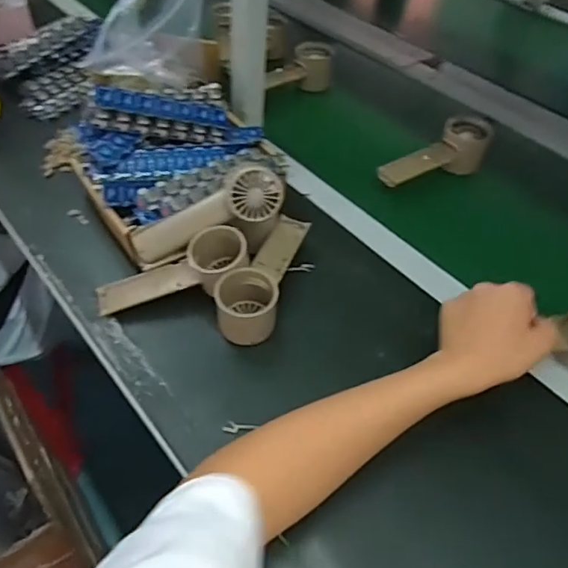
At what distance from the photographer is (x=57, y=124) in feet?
2.488

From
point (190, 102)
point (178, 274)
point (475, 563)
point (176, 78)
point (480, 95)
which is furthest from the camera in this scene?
point (480, 95)

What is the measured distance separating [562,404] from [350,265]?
0.239 meters

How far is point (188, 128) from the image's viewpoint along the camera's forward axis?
0.591 m

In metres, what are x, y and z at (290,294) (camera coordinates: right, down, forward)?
(0.006, 0.011, 0.565)

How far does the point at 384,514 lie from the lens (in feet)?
1.477

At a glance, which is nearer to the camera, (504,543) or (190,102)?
(504,543)

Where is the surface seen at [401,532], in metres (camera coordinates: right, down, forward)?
(0.097, 0.205, 0.443)

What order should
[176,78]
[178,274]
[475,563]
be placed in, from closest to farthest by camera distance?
[475,563] < [178,274] < [176,78]

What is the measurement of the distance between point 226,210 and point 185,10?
10.67 inches

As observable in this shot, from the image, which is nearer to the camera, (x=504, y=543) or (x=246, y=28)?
(x=504, y=543)

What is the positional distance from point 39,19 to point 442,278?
3.059ft

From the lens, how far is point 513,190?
0.796 meters

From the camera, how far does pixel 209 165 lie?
591 millimetres

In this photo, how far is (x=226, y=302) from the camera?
50.2 centimetres

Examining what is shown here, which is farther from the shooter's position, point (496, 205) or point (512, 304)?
point (496, 205)

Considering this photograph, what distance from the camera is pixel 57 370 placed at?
3.703 ft

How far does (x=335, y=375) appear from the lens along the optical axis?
0.546m

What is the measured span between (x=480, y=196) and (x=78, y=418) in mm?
934

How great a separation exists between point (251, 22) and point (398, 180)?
9.90 inches

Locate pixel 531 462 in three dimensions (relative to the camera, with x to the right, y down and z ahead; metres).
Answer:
(0.217, 0.156, 0.477)

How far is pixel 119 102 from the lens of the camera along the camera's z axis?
0.550m

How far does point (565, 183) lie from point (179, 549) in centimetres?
72.3
